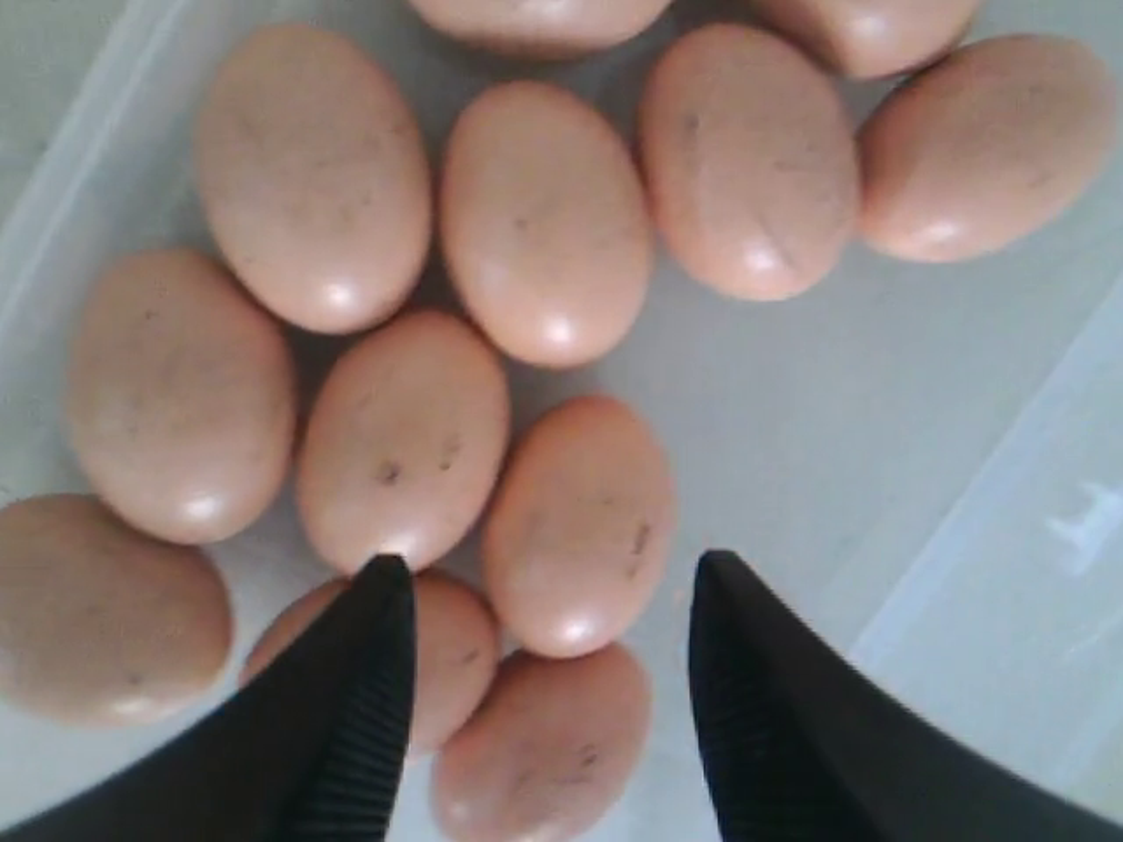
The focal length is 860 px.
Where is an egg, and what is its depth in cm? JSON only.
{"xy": [181, 390], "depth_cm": 15.6}
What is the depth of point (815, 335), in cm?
23.0
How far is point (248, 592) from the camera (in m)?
0.21
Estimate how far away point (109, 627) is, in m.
0.17
